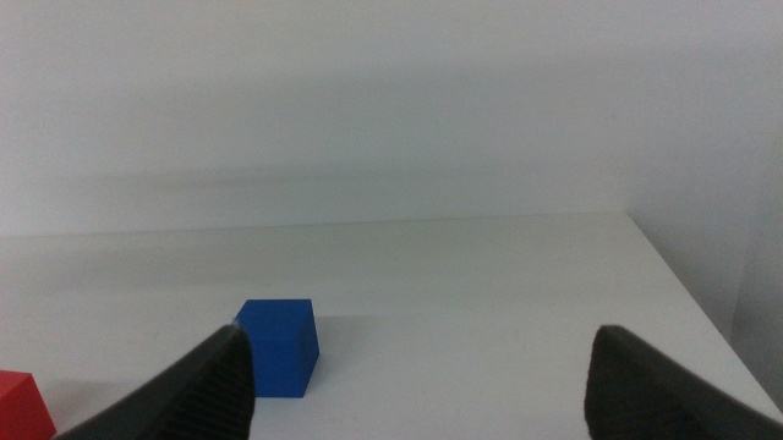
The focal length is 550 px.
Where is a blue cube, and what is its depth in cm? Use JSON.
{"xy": [278, 346], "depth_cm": 37.3}
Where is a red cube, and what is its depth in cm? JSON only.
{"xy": [22, 403], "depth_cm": 34.4}
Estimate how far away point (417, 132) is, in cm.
61.3
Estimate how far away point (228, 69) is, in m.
0.600
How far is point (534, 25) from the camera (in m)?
0.561
